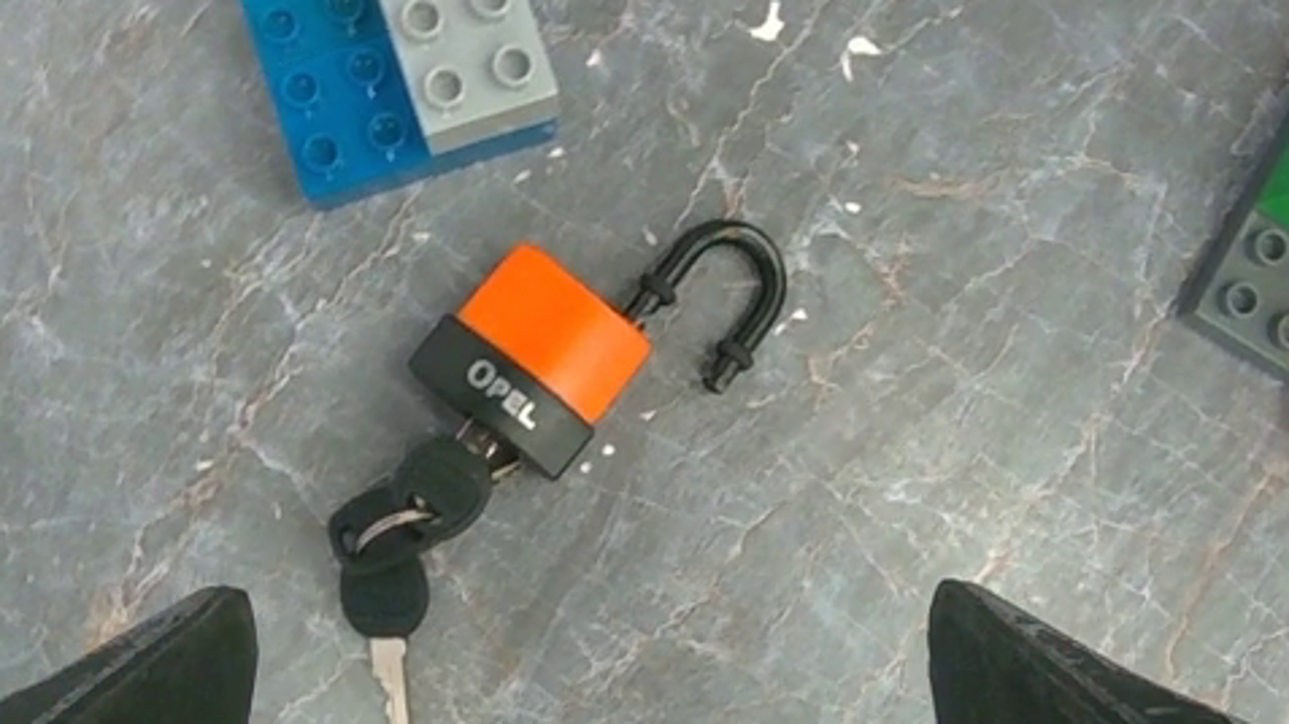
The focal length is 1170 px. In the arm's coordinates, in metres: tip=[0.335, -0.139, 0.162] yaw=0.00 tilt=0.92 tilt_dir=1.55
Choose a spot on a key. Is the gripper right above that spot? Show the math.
Key: at (379, 595)
Spot straight below the gripper: (576, 559)
Gap right in the picture ≈ -0.049 m
Gap up in the picture ≈ -0.009 m
Picture right, in the arm's axes = (cos(yaw), sin(yaw)) = (cos(0.00), sin(0.00)) = (1.000, 0.000)
Picture up, in the arm's axes = (-sin(yaw), cos(yaw)) = (0.000, 1.000)
Move = gap right × picture right + gap up × picture up = -0.049 × (1.000, 0.000) + (-0.009) × (0.000, 1.000) = (-0.049, -0.009) m
Goal = tip + move = (0.335, -0.139) + (-0.049, -0.009) = (0.286, -0.148) m
Distance to move = √((-0.049)² + (-0.009)²) = 0.050 m
Lined up (within 0.02 m)? 0.050 ≥ 0.02, so no
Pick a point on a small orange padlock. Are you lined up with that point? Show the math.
Small orange padlock: at (531, 360)
Spot straight below the gripper: (576, 559)
Gap right in the picture ≈ -0.011 m
Gap up in the picture ≈ 0.048 m
Picture right, in the arm's axes = (cos(yaw), sin(yaw)) = (cos(0.00), sin(0.00)) = (1.000, 0.000)
Picture up, in the arm's axes = (-sin(yaw), cos(yaw)) = (0.000, 1.000)
Move = gap right × picture right + gap up × picture up = -0.011 × (1.000, 0.000) + 0.048 × (0.000, 1.000) = (-0.011, 0.048) m
Goal = tip + move = (0.335, -0.139) + (-0.011, 0.048) = (0.324, -0.091) m
Distance to move = √((-0.011)² + 0.048²) = 0.049 m
Lined up (within 0.02 m)? 0.049 ≥ 0.02, so no
